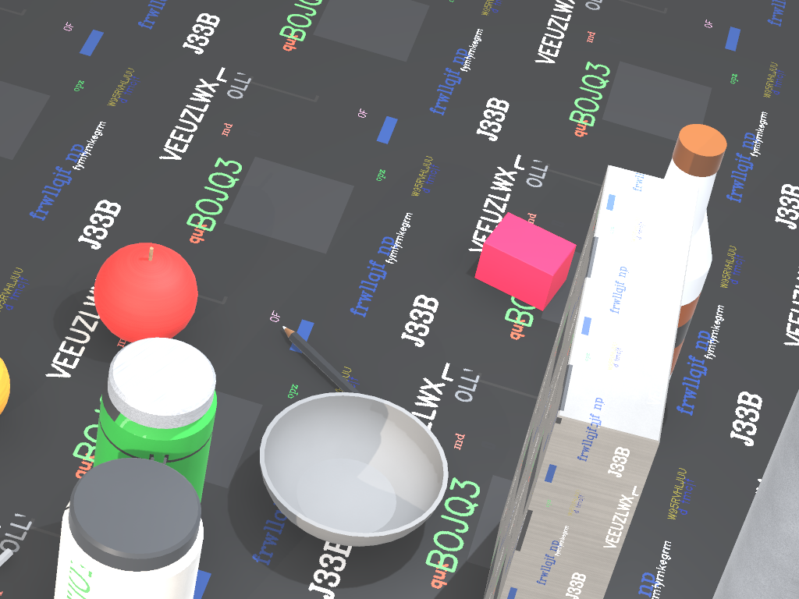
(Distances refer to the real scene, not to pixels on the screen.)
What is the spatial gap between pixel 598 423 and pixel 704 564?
386 mm

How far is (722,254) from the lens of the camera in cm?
174.1

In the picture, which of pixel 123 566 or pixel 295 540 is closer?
pixel 123 566

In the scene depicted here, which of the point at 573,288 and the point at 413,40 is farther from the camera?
the point at 413,40

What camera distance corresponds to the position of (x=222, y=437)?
1.53m

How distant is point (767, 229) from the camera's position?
176.9 cm

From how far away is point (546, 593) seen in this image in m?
1.26

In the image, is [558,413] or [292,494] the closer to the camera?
[558,413]

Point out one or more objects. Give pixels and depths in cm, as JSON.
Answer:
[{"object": "box", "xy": [598, 396], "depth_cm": 118.2}, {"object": "bowl", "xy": [353, 468], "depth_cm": 152.9}]

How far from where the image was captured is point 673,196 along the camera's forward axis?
1300 millimetres

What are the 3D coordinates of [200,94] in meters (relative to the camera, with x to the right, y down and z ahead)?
(-0.147, -0.152, 1.772)

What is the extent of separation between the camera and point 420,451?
4.994 feet

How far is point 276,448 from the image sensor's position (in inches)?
59.33

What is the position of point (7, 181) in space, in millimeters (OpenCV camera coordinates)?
(-275, -83, 1671)

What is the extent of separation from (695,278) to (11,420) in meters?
0.44

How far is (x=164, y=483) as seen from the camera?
1.33m

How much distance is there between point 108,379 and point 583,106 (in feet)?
1.97

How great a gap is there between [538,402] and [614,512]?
0.21 metres
